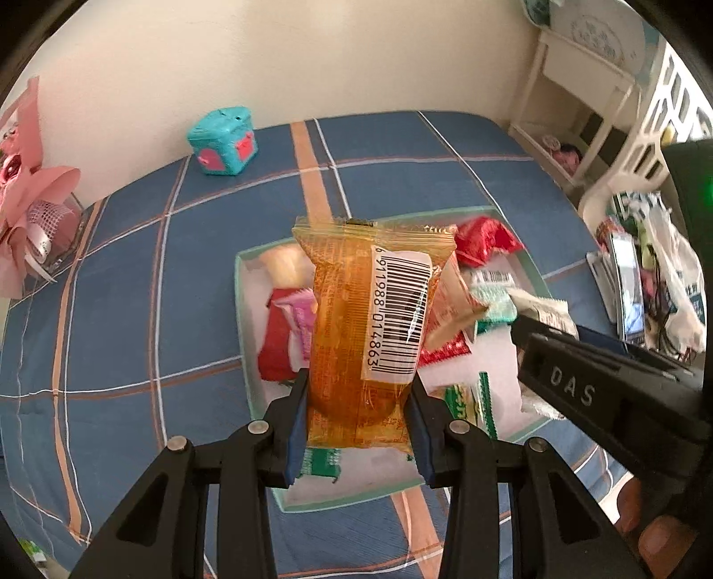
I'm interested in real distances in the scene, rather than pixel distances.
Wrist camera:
Prompt: Compute the norm of the vector from point column 470, row 244 to point column 278, row 97.
Response: 0.393 m

Prompt: distance from camera to point column 286, row 408?
Response: 0.085 m

Prompt: camera to point column 470, row 244 distance pls
Response: 0.238 m

